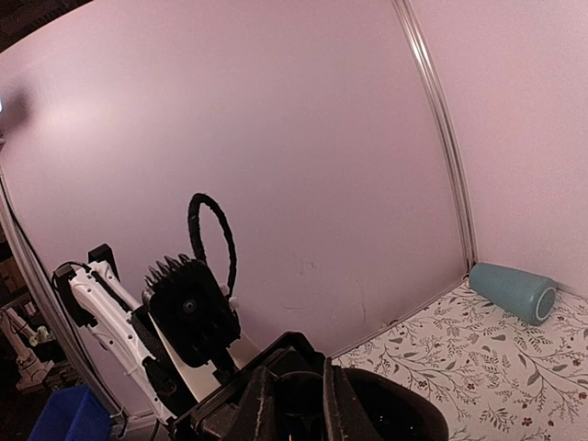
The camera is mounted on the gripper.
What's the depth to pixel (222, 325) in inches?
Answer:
Depth: 5.7 inches.
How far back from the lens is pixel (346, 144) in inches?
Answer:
26.2 inches from the camera.
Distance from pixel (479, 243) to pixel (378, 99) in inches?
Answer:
It comes to 18.6 inches.
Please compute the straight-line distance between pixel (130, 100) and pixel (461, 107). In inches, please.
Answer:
Approximately 29.1 inches.
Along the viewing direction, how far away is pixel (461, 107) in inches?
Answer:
Pixel (461, 107) sits about 25.6 inches away.
